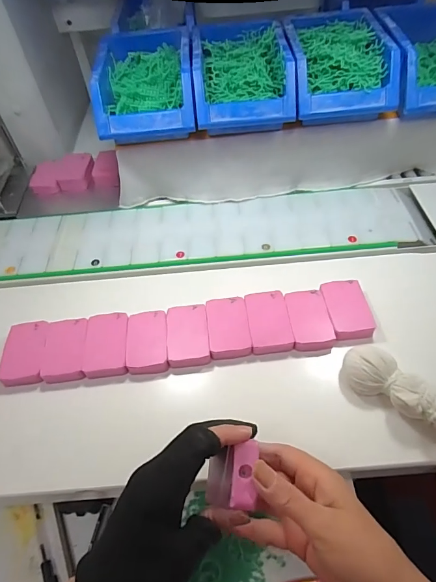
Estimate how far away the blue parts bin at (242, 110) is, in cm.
51.6
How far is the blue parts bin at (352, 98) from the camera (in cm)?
50.7
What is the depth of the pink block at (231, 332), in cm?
43.2
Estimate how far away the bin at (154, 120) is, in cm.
51.5
